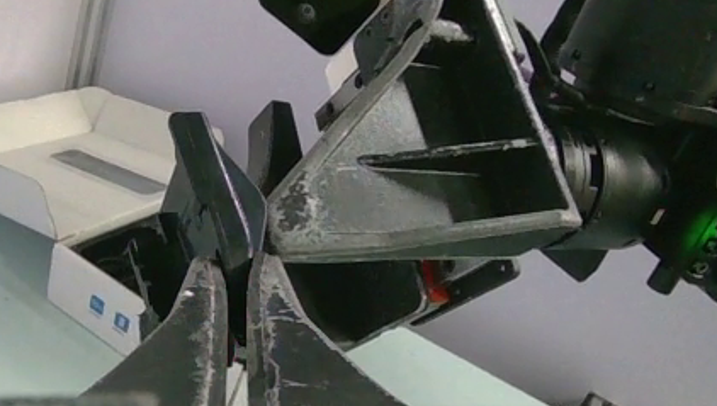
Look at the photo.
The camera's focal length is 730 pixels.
**Give me the depth of point column 354, row 218. Report lengths in inches. Tell me briefly.**
Somewhere near 6.7 inches.

**10 inches: is point column 11, row 199 farther than that from the camera? True or false?**
True

**Looking at this photo, what's the depth of point column 430, row 104, in inches? Tell me briefly.**
About 8.0 inches from the camera.

**Relative to point column 525, row 21, how far back does point column 157, row 153 sit, in inches? Tell me briefly.**
Approximately 4.7 inches.

**How far away from the viewer does point column 17, row 158 sit, in inches? Answer in a sentence.**
The camera is 30.4 inches from point column 17, row 158.

**Need depth of point column 515, row 187 from the camera. Report lengths in inches. Tell me briefly.**
Roughly 7.8 inches from the viewpoint.

